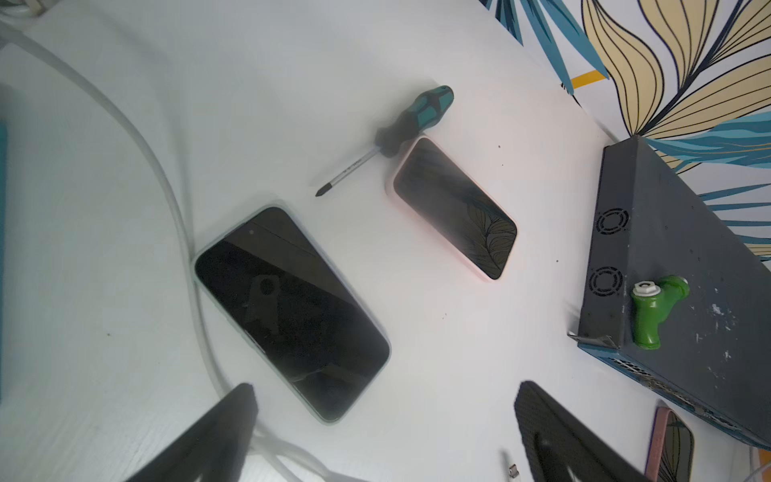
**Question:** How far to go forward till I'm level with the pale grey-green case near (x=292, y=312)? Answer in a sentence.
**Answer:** Only counting the approach direction, the pale grey-green case near (x=292, y=312) is forward of the fingertip plane by 9.1 cm.

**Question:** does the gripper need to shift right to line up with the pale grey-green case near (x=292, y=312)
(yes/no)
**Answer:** No

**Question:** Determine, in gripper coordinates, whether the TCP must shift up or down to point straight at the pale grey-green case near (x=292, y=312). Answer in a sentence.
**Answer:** In gripper coordinates, the vertical direction toward the pale grey-green case near (x=292, y=312) is down.

